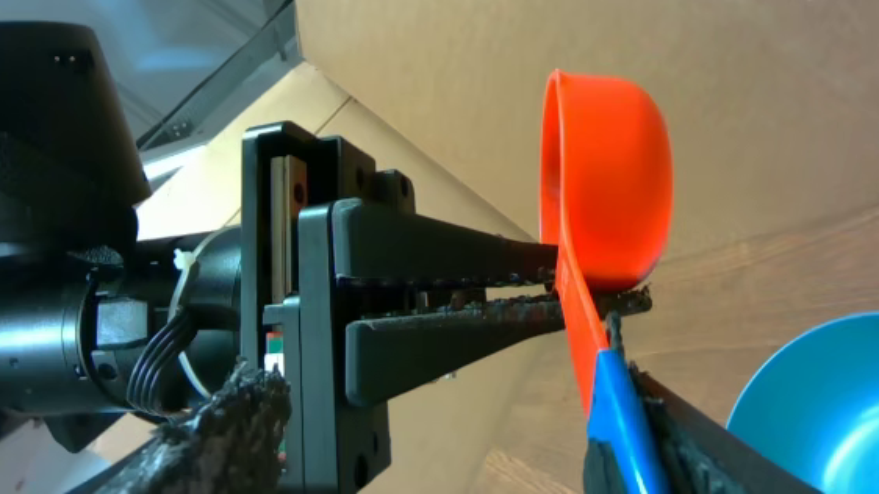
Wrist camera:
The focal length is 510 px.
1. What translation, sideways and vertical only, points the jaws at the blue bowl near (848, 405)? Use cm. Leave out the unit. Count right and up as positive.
(25.8, -18.5)
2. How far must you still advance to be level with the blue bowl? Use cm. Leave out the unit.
18.0
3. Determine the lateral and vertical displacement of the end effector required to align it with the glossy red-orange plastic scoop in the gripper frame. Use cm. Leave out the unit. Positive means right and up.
(3.4, 2.3)
